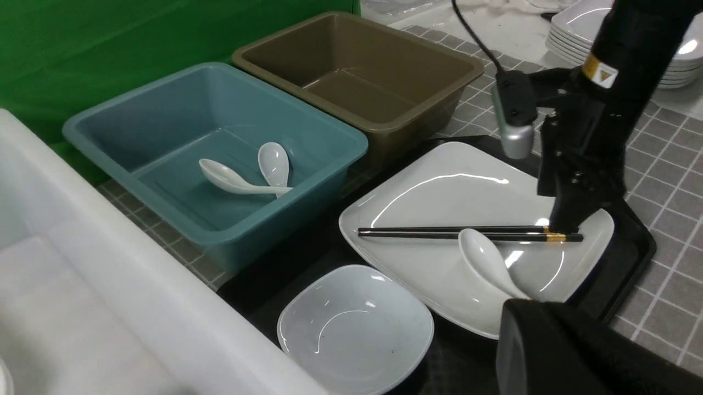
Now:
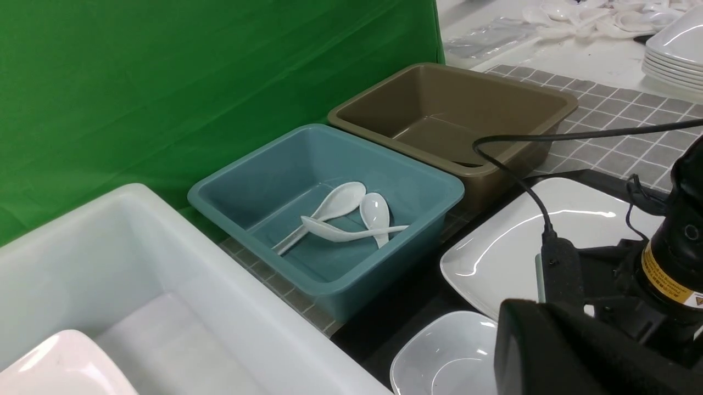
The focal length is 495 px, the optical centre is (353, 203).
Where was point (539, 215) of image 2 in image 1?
[439, 176]
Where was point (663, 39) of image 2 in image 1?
[567, 17]
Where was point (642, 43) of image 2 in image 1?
[548, 19]
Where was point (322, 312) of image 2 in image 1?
[211, 263]
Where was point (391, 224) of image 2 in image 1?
[290, 175]
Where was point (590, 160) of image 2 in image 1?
[489, 127]
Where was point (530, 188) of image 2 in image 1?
[432, 150]
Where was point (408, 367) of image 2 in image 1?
[297, 320]
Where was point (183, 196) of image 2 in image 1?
[57, 129]
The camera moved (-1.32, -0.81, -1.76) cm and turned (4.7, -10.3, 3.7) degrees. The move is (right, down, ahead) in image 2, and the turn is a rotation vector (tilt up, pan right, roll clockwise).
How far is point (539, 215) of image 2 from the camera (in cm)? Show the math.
In image 1: (439, 176)
Lens distortion: small
With the camera's turn undone = (439, 176) rotated by (-4.7, 10.3, -3.7) degrees = (534, 208)
Shift in y = 208 - 215 = -7 px, too small to triangulate
Depth ~ 61.0 cm
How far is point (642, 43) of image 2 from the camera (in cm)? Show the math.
In image 1: (548, 19)
Lens distortion: small
With the camera's turn undone = (548, 19) rotated by (-4.7, 10.3, -3.7) degrees = (640, 34)
Shift in y = 34 - 43 = -9 px, too small to triangulate
Depth ~ 92.5 cm
